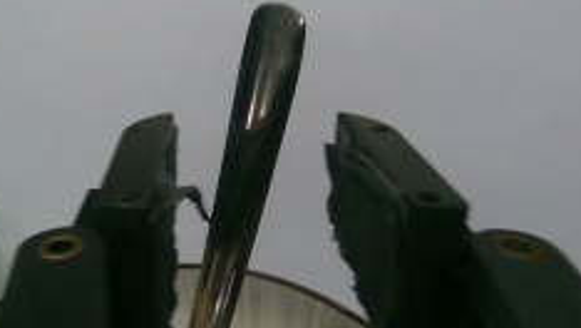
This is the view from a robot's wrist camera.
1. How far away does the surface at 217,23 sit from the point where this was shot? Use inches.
10.5
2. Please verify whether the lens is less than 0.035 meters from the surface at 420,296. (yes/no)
No
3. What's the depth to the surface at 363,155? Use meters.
0.093
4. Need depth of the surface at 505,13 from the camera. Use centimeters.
25.3
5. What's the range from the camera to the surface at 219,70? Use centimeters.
25.3
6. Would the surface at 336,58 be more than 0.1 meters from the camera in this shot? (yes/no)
Yes
